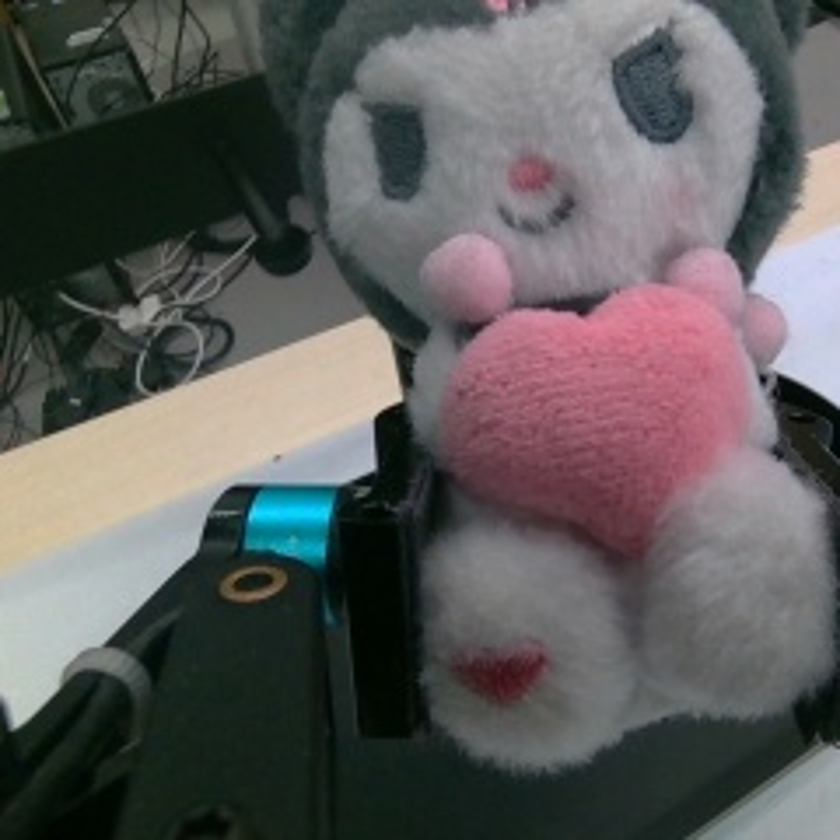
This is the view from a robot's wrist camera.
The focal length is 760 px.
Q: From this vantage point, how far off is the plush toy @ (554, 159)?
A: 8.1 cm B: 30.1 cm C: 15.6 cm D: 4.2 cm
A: A
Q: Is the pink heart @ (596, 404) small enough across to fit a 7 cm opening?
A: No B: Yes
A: B
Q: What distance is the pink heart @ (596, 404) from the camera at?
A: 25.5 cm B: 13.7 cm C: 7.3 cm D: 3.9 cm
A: C
